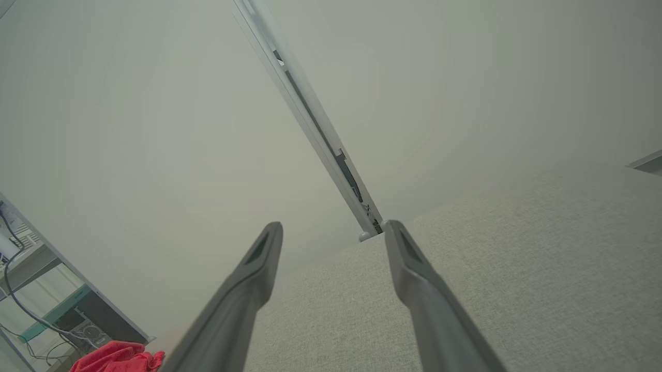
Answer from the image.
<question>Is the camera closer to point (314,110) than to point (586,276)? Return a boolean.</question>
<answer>false</answer>
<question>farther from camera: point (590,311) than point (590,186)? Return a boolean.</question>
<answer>false</answer>
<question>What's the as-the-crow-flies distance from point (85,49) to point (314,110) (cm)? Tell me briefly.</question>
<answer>The straight-line distance between point (85,49) and point (314,110) is 62.1 centimetres.</answer>
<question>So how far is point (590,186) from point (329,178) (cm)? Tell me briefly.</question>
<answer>Going straight from point (590,186) to point (329,178) covers 54.7 centimetres.</answer>
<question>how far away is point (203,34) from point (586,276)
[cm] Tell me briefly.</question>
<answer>The vector from point (586,276) to point (203,34) has a length of 82.2 centimetres.</answer>
